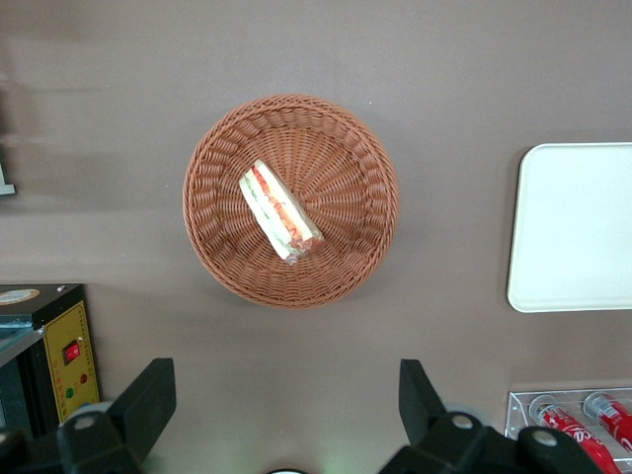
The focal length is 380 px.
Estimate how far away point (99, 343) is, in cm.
61.6
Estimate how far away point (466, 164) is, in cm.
57.0
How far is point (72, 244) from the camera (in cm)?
57.8
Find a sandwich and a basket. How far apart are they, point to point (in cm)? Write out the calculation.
Sandwich: pixel (279, 209), depth ~ 48.2 cm
Basket: pixel (217, 262), depth ~ 54.7 cm
Difference across the image ~ 11.8 cm
Depth difference = 54.7 - 48.2 = 6.5 cm
Distance = sqrt(difference across the image**2 + depth difference**2) = sqrt(11.8**2 + 6.5**2) = 13.5 cm
